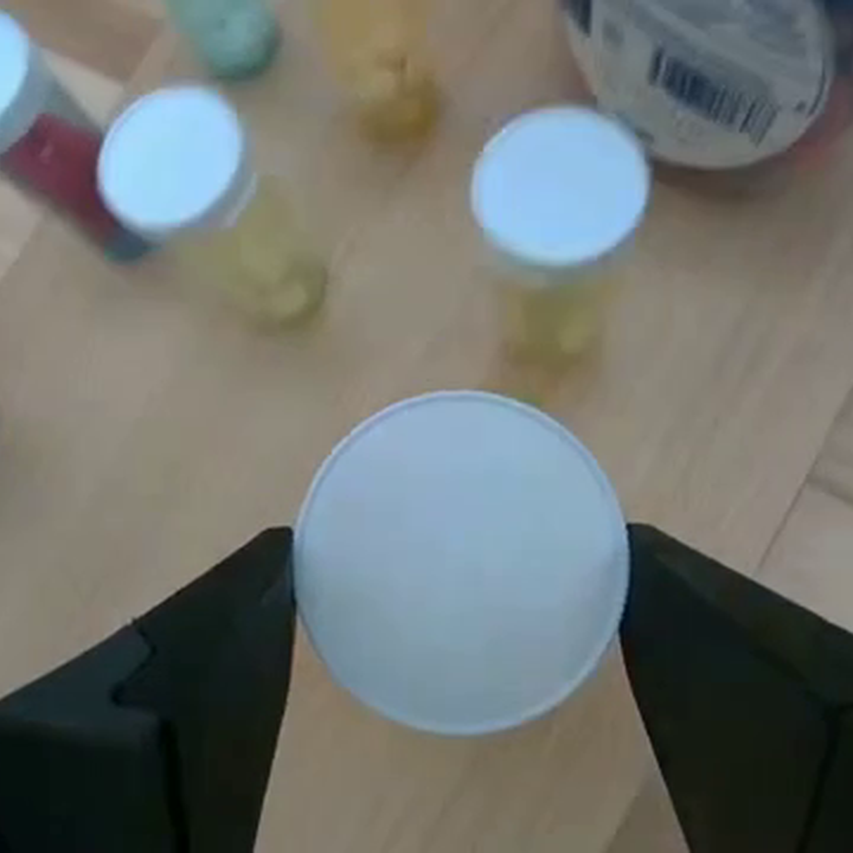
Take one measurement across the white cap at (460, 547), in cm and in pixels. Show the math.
Real size ≈ 4.3 cm
Opposite edges: (460, 392), (460, 735)
Size in the image = 735 - 392 = 343 px
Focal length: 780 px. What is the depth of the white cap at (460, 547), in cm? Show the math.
Distance from the camera = focal length × real size / size in the image = 780 × 4.3 / 343 = 9.8 cm
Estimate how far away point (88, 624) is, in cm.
18.5
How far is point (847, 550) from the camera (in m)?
0.194
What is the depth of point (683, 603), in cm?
8.2
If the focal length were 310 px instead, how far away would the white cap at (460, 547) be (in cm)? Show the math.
Distance from the camera = focal length × real size / size in the image = 310 × 4.3 / 343 = 3.9 cm
